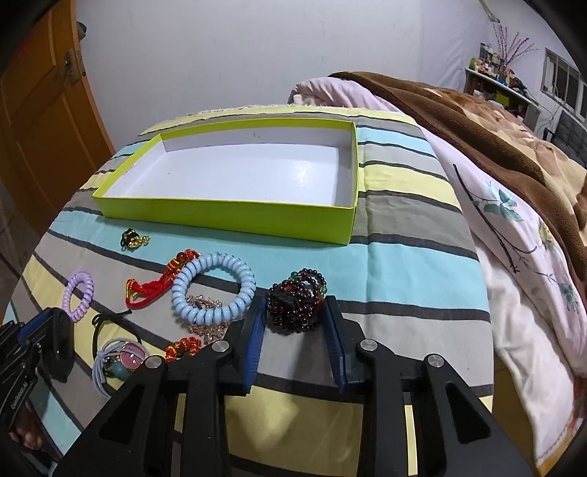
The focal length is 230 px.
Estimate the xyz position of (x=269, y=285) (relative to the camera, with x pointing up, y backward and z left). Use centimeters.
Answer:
(-2.4, -14.0, 1.4)

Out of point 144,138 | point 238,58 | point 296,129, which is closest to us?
point 296,129

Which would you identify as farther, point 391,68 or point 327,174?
point 391,68

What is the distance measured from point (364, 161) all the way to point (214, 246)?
16.7 centimetres

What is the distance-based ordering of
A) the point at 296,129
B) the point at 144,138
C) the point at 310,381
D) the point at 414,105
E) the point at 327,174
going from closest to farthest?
the point at 310,381
the point at 327,174
the point at 296,129
the point at 144,138
the point at 414,105

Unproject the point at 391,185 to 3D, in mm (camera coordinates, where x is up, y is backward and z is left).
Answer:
(55, -185, -90)

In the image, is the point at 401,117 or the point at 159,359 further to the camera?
the point at 401,117

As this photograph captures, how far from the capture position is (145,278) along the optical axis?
0.149m

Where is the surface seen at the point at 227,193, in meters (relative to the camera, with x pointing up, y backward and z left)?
(0.049, -0.199, 0.059)

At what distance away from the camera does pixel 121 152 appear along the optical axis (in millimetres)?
344

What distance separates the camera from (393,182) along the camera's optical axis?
7.37 inches

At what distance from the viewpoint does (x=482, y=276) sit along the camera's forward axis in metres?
0.125

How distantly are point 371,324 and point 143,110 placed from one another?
1.422m

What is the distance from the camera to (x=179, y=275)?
0.445 ft

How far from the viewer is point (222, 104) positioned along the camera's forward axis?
1.046m

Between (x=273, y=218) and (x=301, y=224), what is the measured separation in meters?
0.018

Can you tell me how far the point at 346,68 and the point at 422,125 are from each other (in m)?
1.043

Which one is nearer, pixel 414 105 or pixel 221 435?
pixel 221 435

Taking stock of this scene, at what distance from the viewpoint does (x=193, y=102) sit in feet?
3.210

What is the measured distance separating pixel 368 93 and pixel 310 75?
0.884 m

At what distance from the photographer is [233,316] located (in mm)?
123

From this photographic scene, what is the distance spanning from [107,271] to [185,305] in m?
0.110

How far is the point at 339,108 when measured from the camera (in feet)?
1.089
